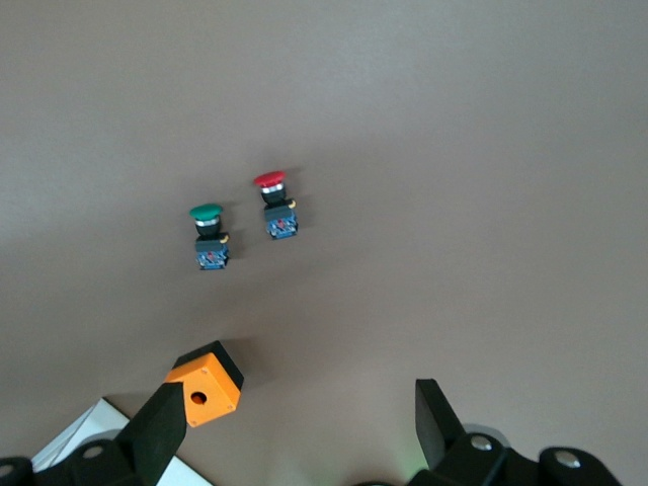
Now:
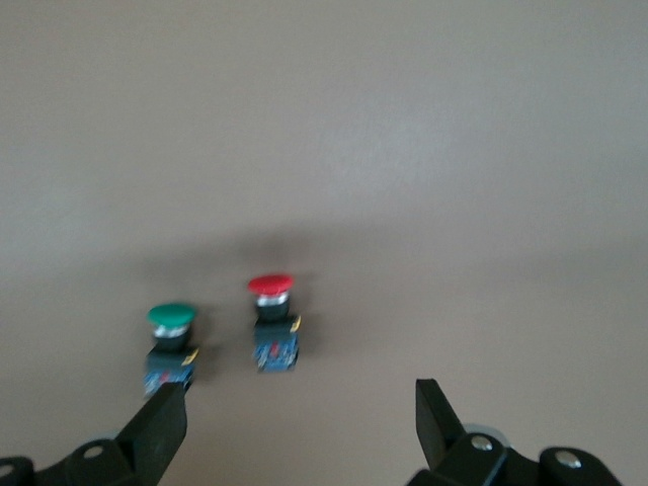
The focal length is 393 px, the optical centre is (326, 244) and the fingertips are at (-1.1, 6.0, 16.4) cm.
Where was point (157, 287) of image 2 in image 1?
[191, 194]
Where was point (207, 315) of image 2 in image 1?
[230, 208]
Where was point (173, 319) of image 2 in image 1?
[207, 214]
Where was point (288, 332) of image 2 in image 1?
[288, 209]
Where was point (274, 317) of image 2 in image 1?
[276, 200]
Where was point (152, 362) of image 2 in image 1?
[198, 247]
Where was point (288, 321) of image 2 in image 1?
[286, 202]
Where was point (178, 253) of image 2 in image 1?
[201, 167]
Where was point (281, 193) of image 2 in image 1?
[267, 111]
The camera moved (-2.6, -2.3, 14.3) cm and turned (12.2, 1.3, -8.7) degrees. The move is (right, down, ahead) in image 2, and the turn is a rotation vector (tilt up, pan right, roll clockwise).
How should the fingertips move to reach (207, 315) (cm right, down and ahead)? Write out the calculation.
In image 1: (230, 208)
Lens distortion: small
Without the rotation = (230, 208) rotated by (-12.2, -1.3, 8.7) degrees = (221, 277)
Parallax in y = 277 - 315 = -38 px
Pixels from centre = 277 - 244 = 33 px
Depth = (focal length * move down - pixels from centre * move ahead) / parallax = (393 * (-2.3) - 33 * 14.3) / (-38) = (-903.9 - 471.9) / (-38) = -1375.8 / (-38) = 36.2 cm
Right of the camera = (x - centre x) * depth / focal length = (207 - 326) * 36.2 / 393 = -11.0 cm
Down from the camera = (y - centre y) * depth / focal length = (315 - 244) * 36.2 / 393 = 6.5 cm
Offset = (right, down, depth) - fingertips = (-11.0, 6.5, 36.2) - (-1.1, 6.0, 16.4) = (-9.9, 0.5, 19.8) cm
Would closing now pinch that exact spot? no
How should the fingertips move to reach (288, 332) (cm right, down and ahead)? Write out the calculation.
In image 1: (288, 209)
Lens distortion: small
Without the rotation = (288, 209) rotated by (-12.2, -1.3, 8.7) degrees = (278, 287)
Parallax in y = 287 - 332 = -45 px
Pixels from centre = 287 - 244 = 43 px
Depth = (focal length * move down - pixels from centre * move ahead) / parallax = (393 * (-2.3) - 43 * 14.3) / (-45) = (-903.9 - 614.9) / (-45) = -1518.8 / (-45) = 33.8 cm
Right of the camera = (x - centre x) * depth / focal length = (288 - 326) * 33.8 / 393 = -3.3 cm
Down from the camera = (y - centre y) * depth / focal length = (332 - 244) * 33.8 / 393 = 7.6 cm
Offset = (right, down, depth) - fingertips = (-3.3, 7.6, 33.8) - (-1.1, 6.0, 16.4) = (-2.2, 1.6, 17.4) cm
Would closing now pinch that exact spot? no
